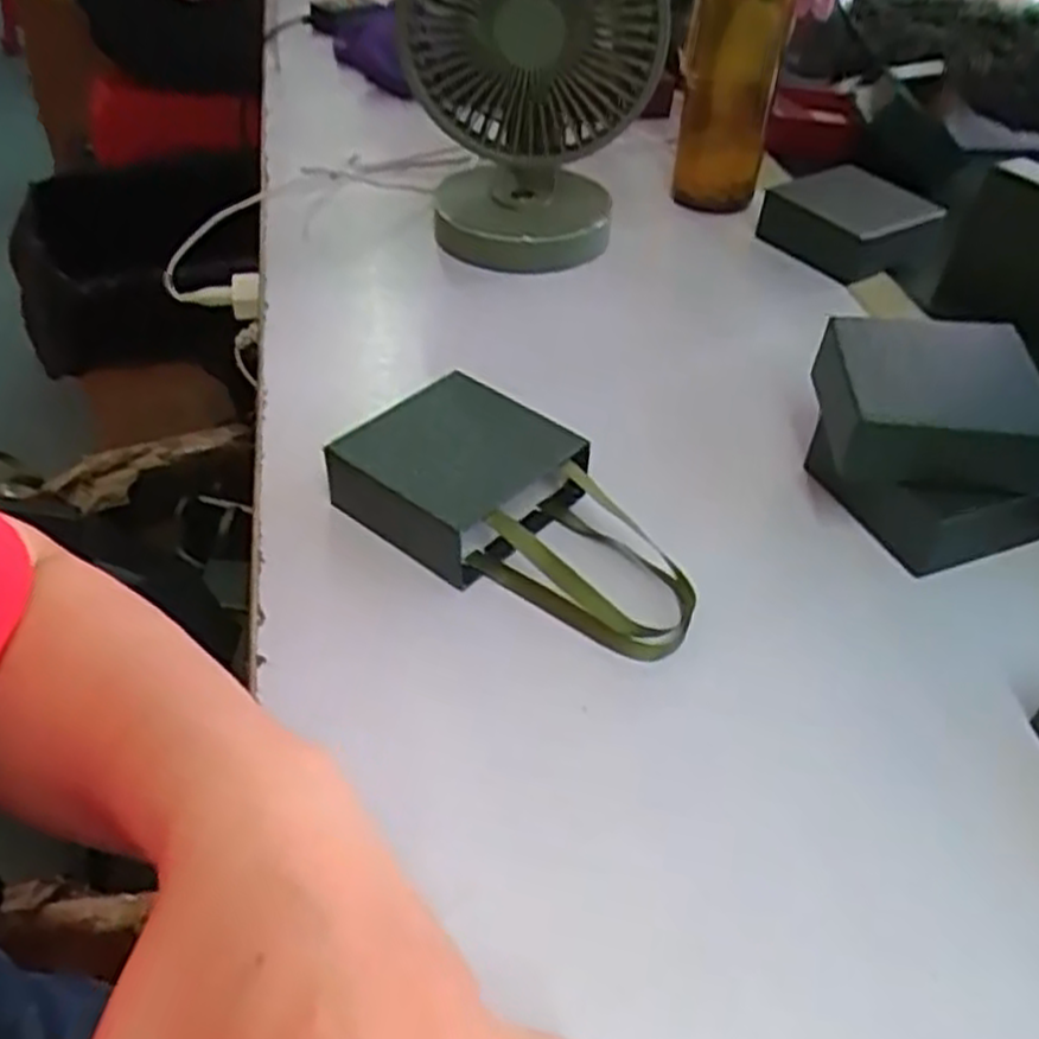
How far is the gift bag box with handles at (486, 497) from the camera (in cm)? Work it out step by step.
Endpoints: (327, 443), (685, 637)
True span ≈ 18.8 cm
Span in pixels = √((685 − 327)² + (637 − 443)²) = 407 px
Focal length ≈ 930 px
Depth = focal length × true span ÷ span in pixels = 930 × 18.8 ÷ 407 = 43.0 cm
